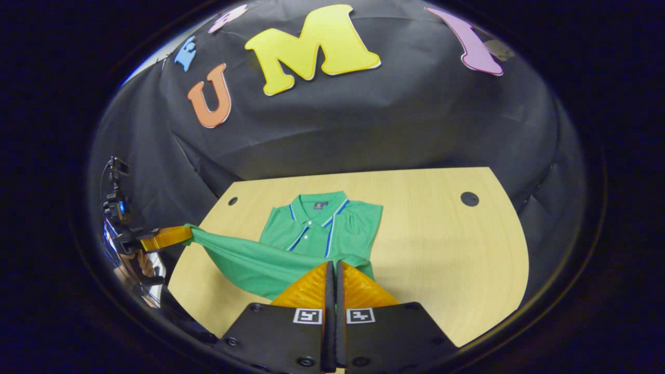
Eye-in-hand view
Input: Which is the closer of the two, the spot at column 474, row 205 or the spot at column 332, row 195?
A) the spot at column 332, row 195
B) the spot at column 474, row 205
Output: B)
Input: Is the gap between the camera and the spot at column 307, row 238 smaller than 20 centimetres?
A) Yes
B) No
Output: B)
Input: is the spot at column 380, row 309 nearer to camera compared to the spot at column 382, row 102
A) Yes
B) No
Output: A)
